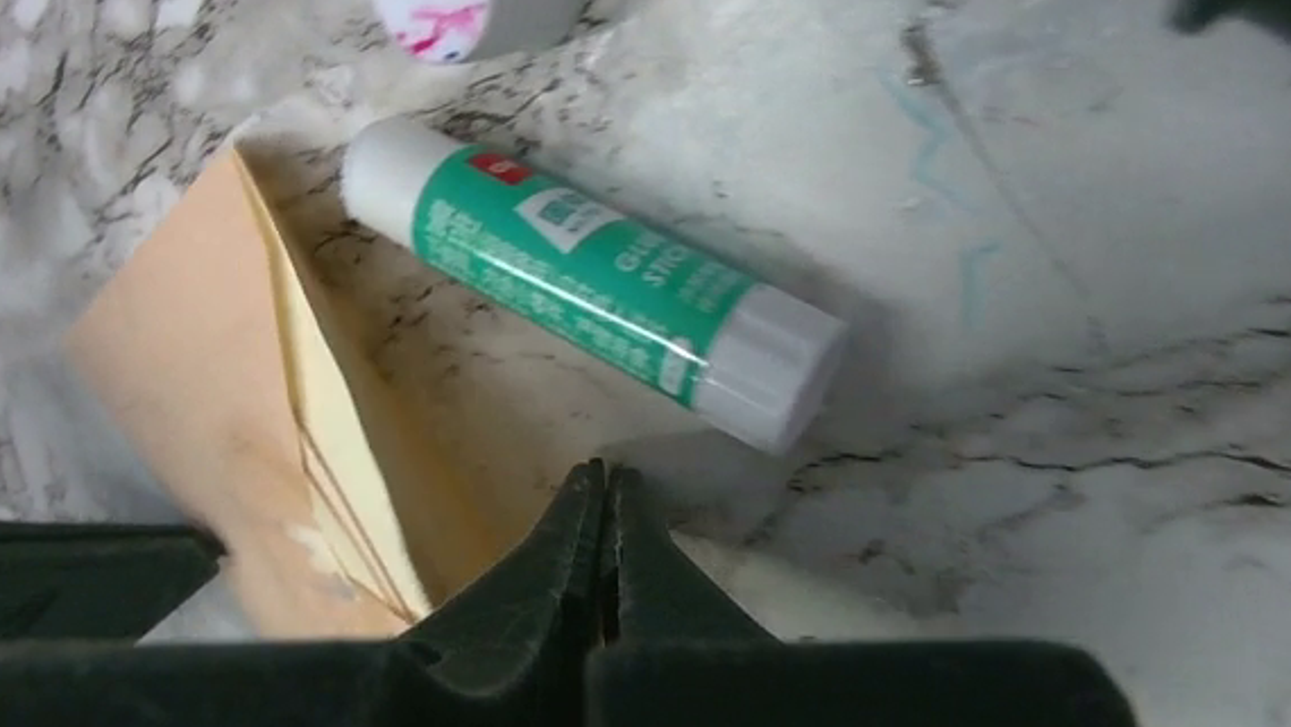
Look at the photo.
How wide must the gripper open to fit around the green glue stick? Reply in plain English.
Width-wise, the green glue stick comes in at 1.8 cm.
I'm trying to tell which is farther from the camera, the kraft-brown paper envelope at (216, 349) or the green glue stick. Reply in plain English.
Between the kraft-brown paper envelope at (216, 349) and the green glue stick, the greater distance from the camera belongs to the kraft-brown paper envelope.
